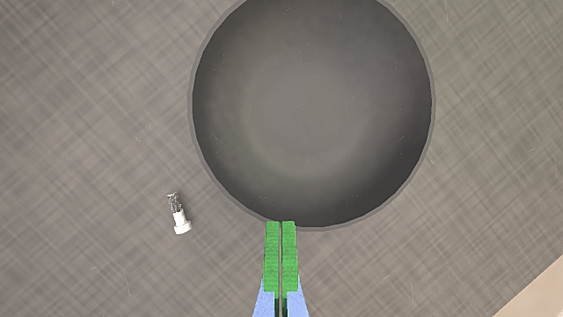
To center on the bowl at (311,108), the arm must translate right.
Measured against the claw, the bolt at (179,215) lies left.
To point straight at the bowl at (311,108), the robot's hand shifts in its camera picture up.
